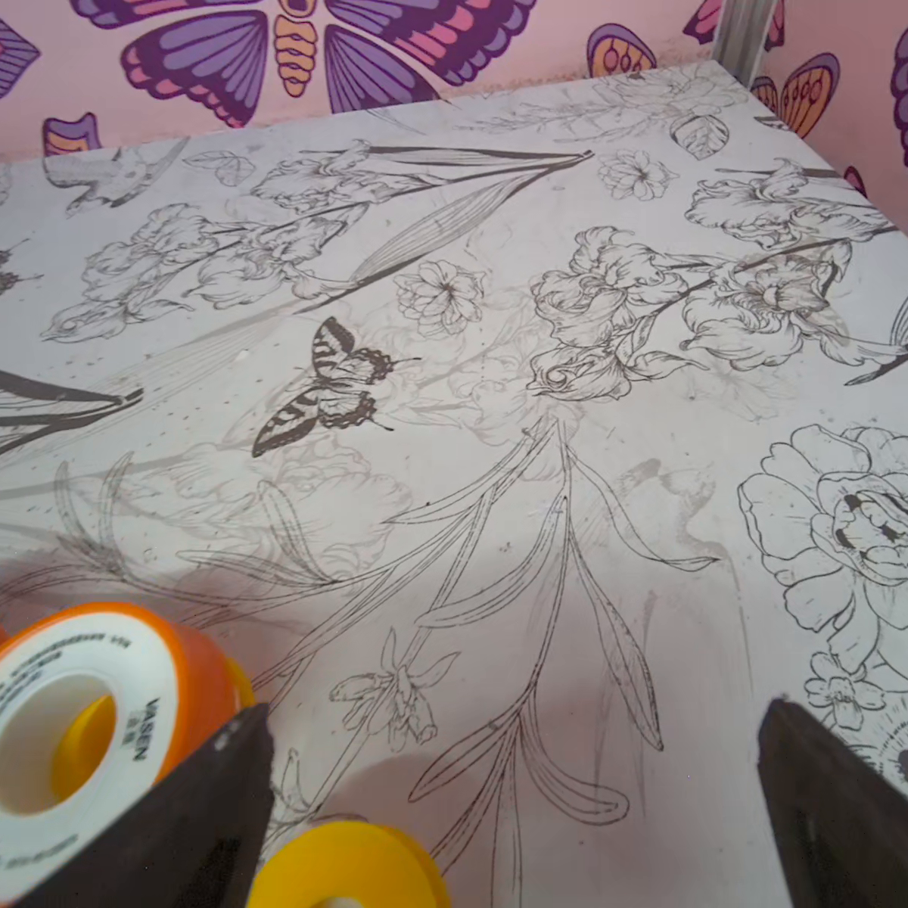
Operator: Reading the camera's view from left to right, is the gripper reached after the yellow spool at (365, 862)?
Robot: yes
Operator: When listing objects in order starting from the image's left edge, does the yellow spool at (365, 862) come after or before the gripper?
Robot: before
